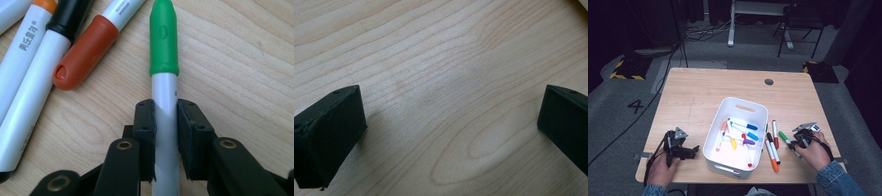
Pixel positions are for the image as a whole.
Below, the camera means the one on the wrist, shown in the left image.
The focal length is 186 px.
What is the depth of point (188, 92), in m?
0.11
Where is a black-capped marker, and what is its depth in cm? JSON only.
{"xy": [32, 97], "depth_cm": 10.1}
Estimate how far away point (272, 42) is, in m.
0.12
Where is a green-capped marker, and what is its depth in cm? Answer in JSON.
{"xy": [164, 79], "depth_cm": 8.6}
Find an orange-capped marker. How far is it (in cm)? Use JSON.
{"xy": [83, 50], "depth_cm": 10.2}
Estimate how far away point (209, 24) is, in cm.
12.0
